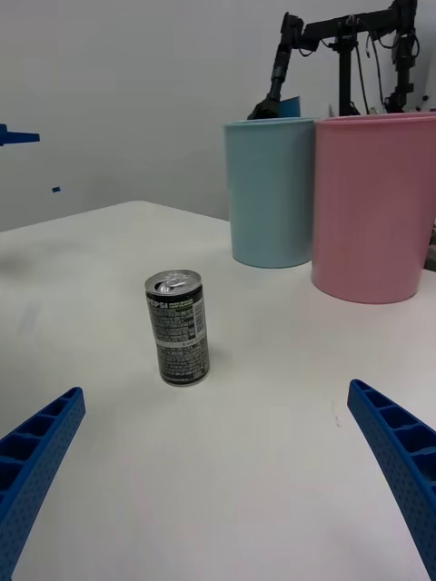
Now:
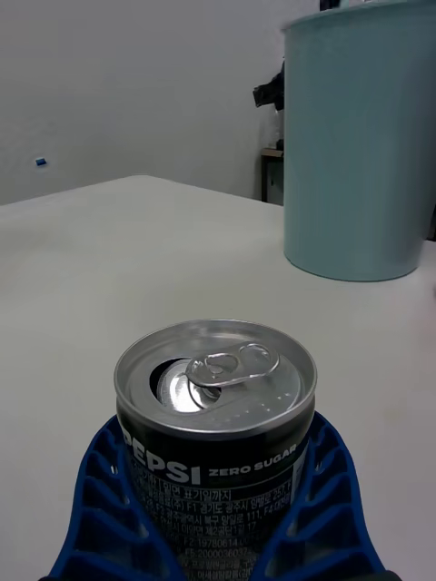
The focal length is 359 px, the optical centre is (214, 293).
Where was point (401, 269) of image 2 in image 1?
[298, 260]
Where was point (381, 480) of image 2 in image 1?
[249, 341]
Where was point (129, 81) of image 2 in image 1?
[130, 122]
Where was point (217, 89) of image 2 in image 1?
[204, 127]
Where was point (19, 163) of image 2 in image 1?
[39, 190]
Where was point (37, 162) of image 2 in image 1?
[53, 189]
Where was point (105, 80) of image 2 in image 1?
[110, 122]
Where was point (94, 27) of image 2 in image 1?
[103, 82]
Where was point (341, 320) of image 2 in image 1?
[254, 287]
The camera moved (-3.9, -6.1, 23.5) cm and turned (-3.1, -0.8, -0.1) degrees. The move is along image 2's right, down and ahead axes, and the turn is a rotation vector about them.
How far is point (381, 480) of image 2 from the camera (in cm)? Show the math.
In image 1: (249, 341)
Lens distortion: small
With the camera's turn undone = (249, 341) rotated by (3.1, 0.8, 0.1) degrees = (254, 321)
Shift in y = 321 - 480 = -159 px
Pixels from centre = 321 - 293 = 28 px
Depth = (focal length × move down - pixels from centre × move ahead) / shift = (359 × (-6.1) - 28 × 23.5) / (-159) = (-2189.9 - 658) / (-159) = -2847.9 / (-159) = 17.9 cm
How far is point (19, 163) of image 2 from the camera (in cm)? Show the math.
In image 1: (39, 190)
Lens distortion: small
With the camera's turn undone = (39, 190) rotated by (3.1, 0.8, 0.1) degrees = (42, 169)
Shift in x = 42 - 19 = 23 px
Pixels from centre = 42 - 214 = -172 px
Depth = (focal length × move right - pixels from centre × move ahead) / shift = (359 × (-3.9) - (-172) × 23.5) / 23 = (-1400.1 - (-4042)) / 23 = 2641.9 / 23 = 114.9 cm
